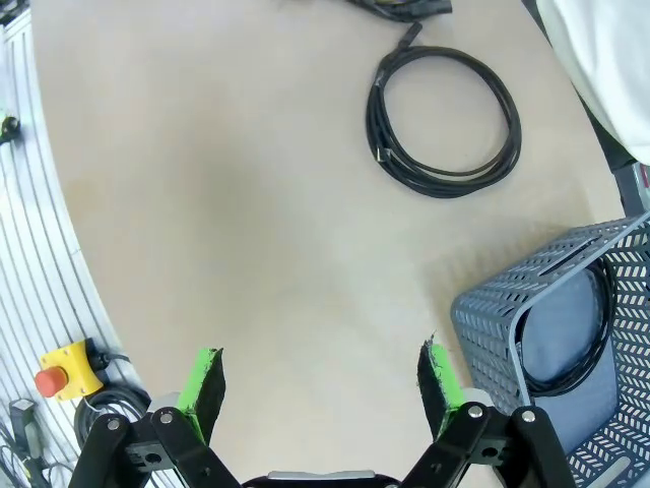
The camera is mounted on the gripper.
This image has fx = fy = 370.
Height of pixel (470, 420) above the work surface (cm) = 25
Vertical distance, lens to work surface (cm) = 33
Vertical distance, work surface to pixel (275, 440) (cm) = 0
